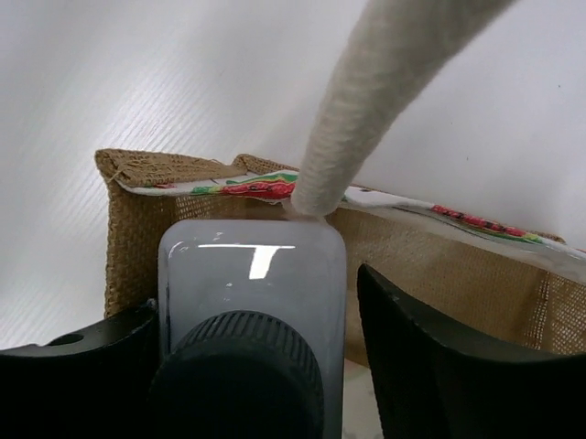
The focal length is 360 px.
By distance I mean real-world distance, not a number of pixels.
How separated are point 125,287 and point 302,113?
17.3cm

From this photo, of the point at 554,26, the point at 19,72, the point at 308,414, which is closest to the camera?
the point at 308,414

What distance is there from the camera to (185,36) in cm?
23.5

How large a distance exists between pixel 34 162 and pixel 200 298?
231mm

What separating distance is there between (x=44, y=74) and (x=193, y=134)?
0.113m

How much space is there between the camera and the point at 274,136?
0.778 ft

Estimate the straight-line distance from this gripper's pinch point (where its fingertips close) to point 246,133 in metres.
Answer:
0.122

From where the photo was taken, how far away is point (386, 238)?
9.13 inches

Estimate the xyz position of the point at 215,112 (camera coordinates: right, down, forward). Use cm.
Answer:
(-5.1, -7.4, 23.8)

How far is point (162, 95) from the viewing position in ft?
0.787

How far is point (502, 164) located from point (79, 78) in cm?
28.8

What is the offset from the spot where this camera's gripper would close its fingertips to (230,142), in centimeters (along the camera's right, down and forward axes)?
(-3.8, -7.4, 9.0)

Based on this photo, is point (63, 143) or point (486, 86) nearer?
point (486, 86)

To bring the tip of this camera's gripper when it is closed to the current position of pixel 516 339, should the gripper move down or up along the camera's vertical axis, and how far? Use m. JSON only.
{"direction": "down", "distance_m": 0.054}

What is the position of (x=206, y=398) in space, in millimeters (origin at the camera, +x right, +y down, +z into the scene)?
(-18, 36, 73)

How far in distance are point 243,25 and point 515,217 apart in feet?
0.715

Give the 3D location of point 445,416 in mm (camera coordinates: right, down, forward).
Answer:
(29, 37, 68)

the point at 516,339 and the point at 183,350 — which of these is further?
the point at 516,339

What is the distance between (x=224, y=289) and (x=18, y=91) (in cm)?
25.3

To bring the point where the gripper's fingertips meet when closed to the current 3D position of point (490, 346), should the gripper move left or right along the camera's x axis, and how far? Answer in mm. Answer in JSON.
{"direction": "right", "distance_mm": 43}

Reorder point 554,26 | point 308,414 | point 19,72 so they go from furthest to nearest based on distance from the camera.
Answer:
point 19,72 > point 554,26 > point 308,414

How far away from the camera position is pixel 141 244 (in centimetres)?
9.7

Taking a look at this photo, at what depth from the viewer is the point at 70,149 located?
0.247 metres

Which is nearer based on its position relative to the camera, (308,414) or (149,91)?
(308,414)

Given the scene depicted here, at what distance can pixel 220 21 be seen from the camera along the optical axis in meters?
0.233

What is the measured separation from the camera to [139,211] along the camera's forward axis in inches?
3.67

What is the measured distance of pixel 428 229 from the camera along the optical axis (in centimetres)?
22.4
